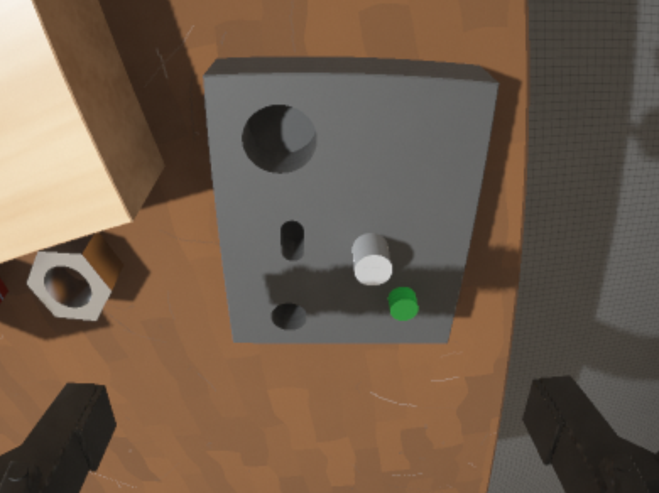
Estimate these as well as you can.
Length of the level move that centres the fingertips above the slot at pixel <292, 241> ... 9 millimeters
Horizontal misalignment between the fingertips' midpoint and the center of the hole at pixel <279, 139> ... 40 millimeters
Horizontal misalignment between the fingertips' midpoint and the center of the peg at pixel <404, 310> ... 35 millimeters
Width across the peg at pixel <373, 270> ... 12 millimeters
